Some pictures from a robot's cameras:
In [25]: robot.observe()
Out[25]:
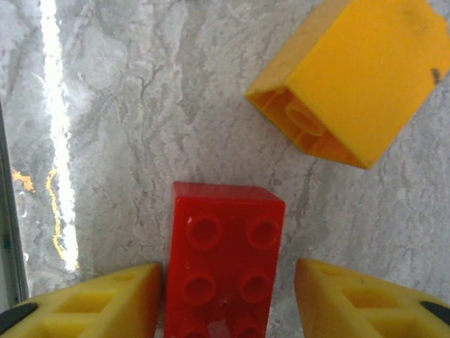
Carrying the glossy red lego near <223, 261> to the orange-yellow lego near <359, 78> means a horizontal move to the right in the frame.
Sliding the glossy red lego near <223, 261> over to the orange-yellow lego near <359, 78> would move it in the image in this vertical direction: up.
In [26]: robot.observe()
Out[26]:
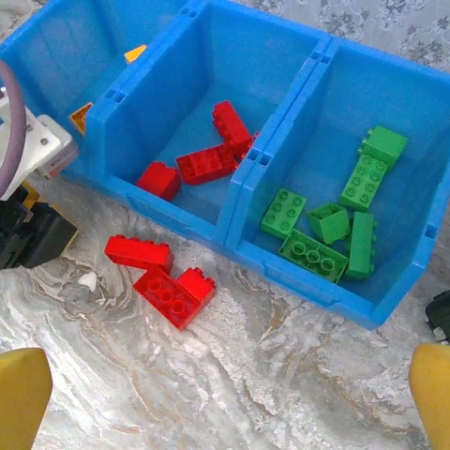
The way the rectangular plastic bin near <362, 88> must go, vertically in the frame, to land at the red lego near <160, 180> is down.
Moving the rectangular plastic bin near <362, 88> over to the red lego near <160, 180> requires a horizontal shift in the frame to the left.
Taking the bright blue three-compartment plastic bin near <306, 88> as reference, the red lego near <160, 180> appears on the left side in the photo.
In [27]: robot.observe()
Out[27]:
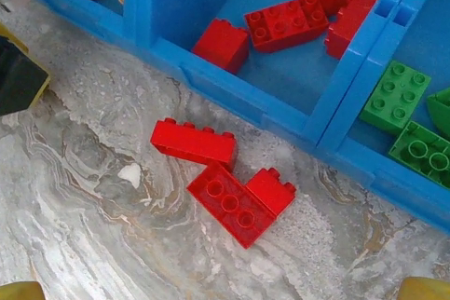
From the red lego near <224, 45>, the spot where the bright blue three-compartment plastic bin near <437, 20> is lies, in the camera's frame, 17.9 centimeters to the right, 2.7 centimeters up and 1.5 centimeters forward.
